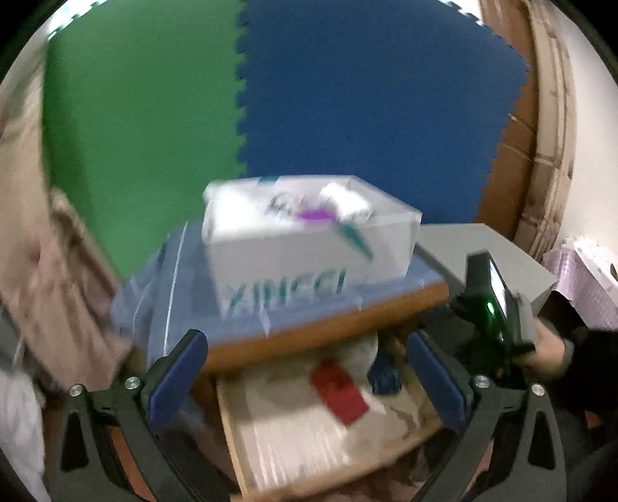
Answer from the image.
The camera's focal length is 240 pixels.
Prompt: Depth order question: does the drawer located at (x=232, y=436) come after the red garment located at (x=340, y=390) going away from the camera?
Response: nope

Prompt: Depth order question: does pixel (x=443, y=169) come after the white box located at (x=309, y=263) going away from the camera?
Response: yep

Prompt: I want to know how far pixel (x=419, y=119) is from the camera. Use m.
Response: 0.577 m

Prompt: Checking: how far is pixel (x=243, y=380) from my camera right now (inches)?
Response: 16.8 in

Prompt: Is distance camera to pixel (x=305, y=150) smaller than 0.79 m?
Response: yep

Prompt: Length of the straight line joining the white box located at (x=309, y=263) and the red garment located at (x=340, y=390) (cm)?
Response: 25.9 cm

